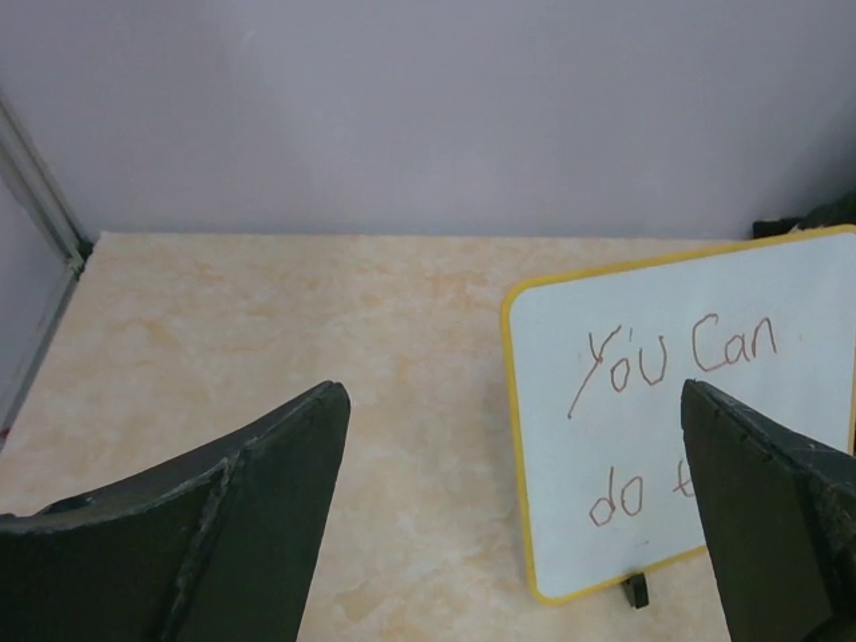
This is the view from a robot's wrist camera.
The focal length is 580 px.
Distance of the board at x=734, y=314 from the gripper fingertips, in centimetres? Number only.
38.2
